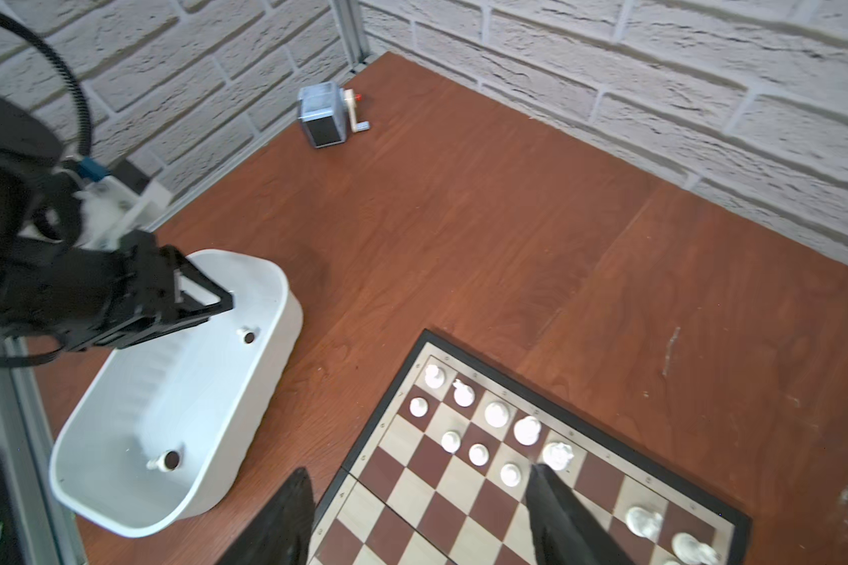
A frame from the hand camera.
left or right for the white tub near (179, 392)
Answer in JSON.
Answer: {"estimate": "left"}
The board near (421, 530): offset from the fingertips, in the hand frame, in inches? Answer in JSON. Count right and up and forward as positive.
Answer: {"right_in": 0.1, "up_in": -8.0, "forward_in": 4.2}
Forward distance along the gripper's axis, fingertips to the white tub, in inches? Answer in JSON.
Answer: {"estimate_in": 9.4}
